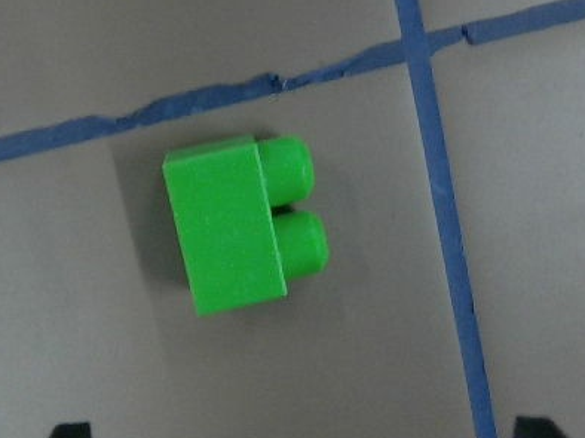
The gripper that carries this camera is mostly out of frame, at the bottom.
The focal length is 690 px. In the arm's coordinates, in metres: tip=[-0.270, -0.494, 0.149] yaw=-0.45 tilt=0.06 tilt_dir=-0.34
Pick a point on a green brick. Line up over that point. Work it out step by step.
Green brick: at (242, 250)
Where the gripper would land: (261, 302)
Offset right in the image ≈ -0.007 m
Offset up in the image ≈ 0.022 m
Image right, in the arm's axes = (cos(yaw), sin(yaw)) = (cos(-0.45), sin(-0.45)) = (0.900, -0.435)
Image up, in the arm's axes = (-sin(yaw), cos(yaw)) = (0.435, 0.900)
Move = offset right × image right + offset up × image up = -0.007 × (0.900, -0.435) + 0.022 × (0.435, 0.900) = (0.003, 0.023) m
New position = tip + move = (-0.270, -0.494) + (0.003, 0.023) = (-0.267, -0.471) m
Length of the move = √(0.003² + 0.023²) = 0.023 m
Already lined up (within 0.02 m)? 0.023 ≥ 0.02, so no
